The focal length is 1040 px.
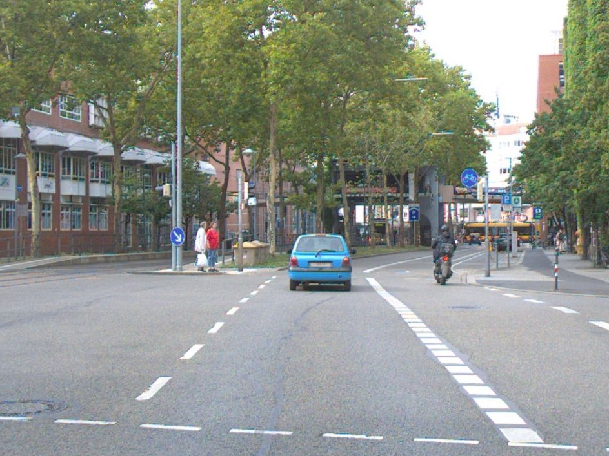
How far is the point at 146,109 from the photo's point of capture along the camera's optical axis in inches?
2592

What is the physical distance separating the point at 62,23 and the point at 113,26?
22.3 feet

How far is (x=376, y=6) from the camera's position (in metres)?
45.5

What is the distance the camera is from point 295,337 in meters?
14.3

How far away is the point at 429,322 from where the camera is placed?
16.3 m

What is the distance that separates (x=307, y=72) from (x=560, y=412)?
114 feet

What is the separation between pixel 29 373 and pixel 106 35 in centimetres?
4015

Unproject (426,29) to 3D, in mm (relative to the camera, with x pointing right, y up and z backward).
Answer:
(6490, 10108, -55183)

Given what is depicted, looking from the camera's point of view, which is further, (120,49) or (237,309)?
(120,49)

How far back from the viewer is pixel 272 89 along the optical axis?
43.1m

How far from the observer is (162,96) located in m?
66.0

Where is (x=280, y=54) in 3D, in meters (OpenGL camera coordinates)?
(-0.94, 6.64, -41.80)

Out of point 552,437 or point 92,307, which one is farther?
point 92,307

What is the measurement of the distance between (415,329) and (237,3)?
1253 inches

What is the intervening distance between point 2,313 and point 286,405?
10.4m

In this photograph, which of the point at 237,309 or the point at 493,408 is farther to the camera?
the point at 237,309

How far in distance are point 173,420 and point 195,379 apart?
2136 millimetres

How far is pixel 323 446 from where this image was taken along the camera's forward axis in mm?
7236

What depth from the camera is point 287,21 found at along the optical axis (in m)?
45.6

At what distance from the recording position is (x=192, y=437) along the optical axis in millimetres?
7590

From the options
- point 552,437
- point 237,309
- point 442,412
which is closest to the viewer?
point 552,437

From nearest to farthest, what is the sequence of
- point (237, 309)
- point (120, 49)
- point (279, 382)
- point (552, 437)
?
point (552, 437)
point (279, 382)
point (237, 309)
point (120, 49)

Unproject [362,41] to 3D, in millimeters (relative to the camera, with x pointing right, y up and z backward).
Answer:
(2796, 8533, -49886)
